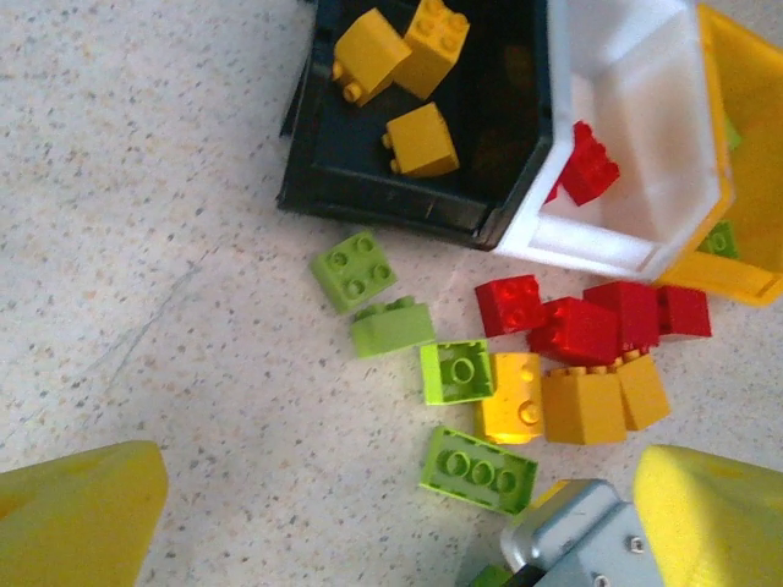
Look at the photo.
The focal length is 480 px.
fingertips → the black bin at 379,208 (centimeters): 16.2
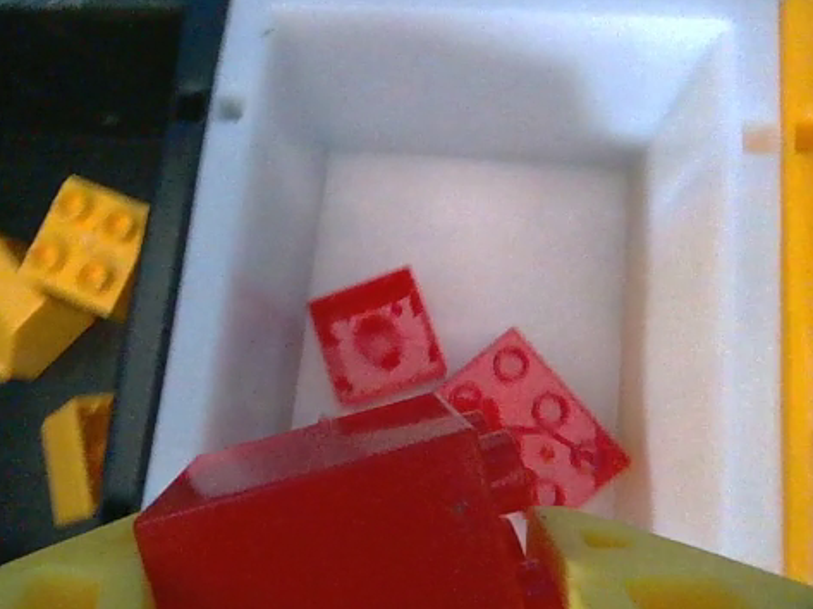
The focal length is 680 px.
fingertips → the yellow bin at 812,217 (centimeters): 10.6
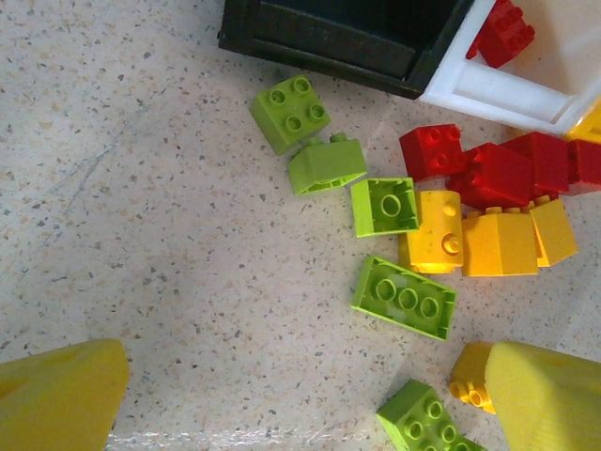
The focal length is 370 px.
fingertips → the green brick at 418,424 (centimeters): 14.0
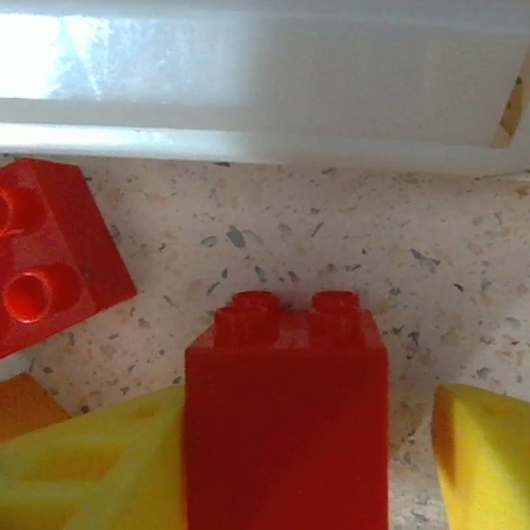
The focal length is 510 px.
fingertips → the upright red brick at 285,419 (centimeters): 1.8
